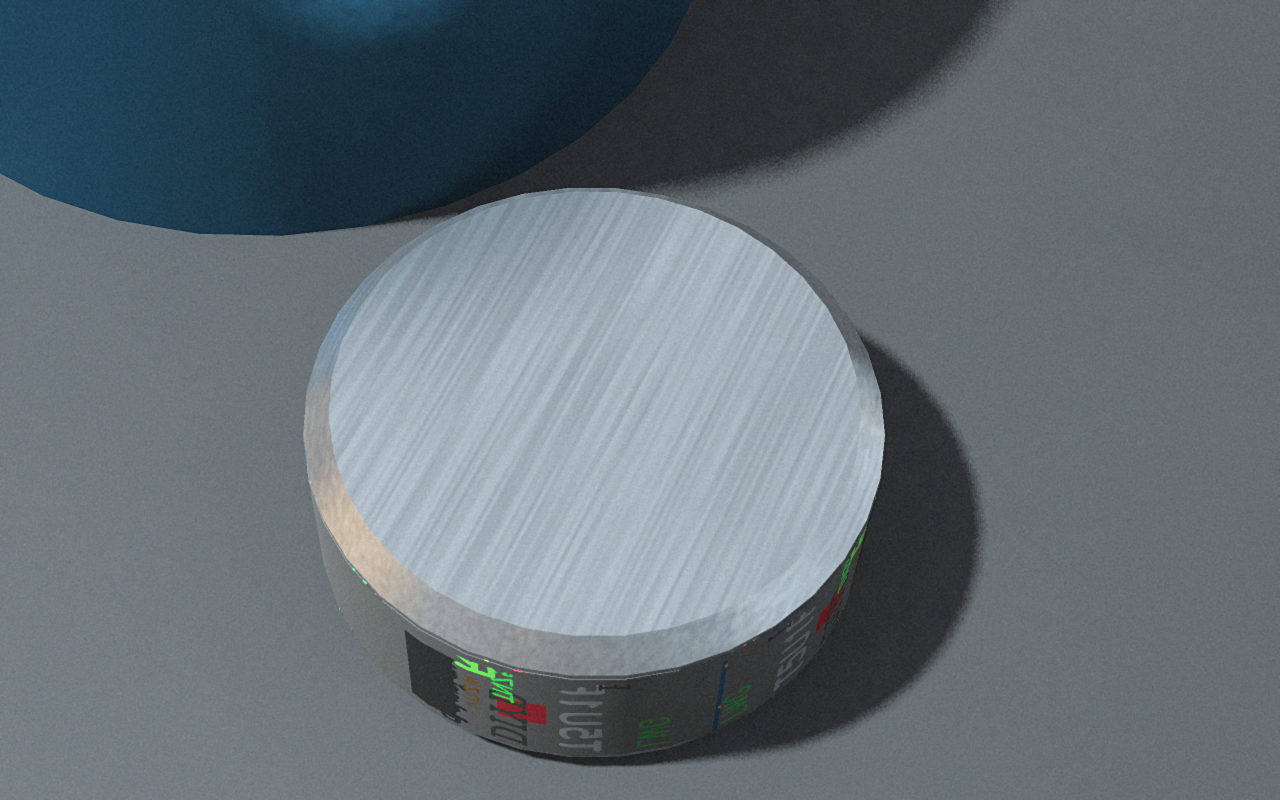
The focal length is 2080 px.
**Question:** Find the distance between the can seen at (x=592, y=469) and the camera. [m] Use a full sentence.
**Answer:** Looking through the camera, the can seen at (x=592, y=469) is about 0.295 meters away.

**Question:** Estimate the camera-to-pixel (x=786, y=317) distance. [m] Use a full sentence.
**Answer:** The z-distance from the camera to pixel (x=786, y=317) is 0.311 meters.

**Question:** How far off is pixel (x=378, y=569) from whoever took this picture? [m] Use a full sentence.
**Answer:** The distance between the lens and pixel (x=378, y=569) is 0.288 meters.

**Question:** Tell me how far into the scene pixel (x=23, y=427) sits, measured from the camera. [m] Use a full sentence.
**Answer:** The distance from the camera to pixel (x=23, y=427) is 0.337 meters.

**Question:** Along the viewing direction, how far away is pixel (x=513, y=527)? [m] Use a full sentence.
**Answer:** Looking through the camera, pixel (x=513, y=527) is about 0.290 meters away.

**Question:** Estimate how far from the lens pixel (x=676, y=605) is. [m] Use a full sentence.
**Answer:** Seen from the camera, pixel (x=676, y=605) lies at a depth of 0.284 meters.

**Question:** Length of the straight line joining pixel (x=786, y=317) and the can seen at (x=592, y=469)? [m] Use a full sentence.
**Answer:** A straight line from pixel (x=786, y=317) to the can seen at (x=592, y=469) would be 0.040 meters long.

